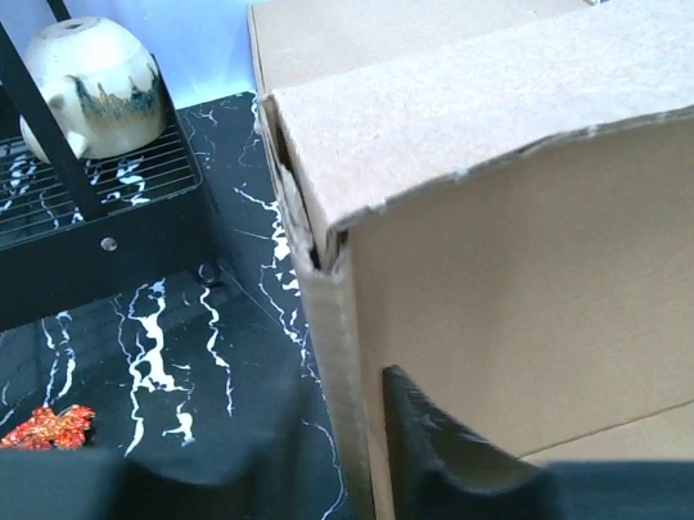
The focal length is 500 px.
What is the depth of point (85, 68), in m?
0.37
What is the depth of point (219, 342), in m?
0.29
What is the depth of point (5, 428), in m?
0.28
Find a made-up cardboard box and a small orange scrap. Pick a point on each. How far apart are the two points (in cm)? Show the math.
Made-up cardboard box: at (559, 283), depth ≈ 15.9 cm
Small orange scrap: at (48, 430), depth ≈ 26.3 cm
Difference across the image ≈ 23.8 cm
Depth difference = 26.3 − 15.9 = 10.4 cm
Straight-line distance = √(difference across the image² + depth difference²) = √(23.8² + 10.4²) = 26.0 cm
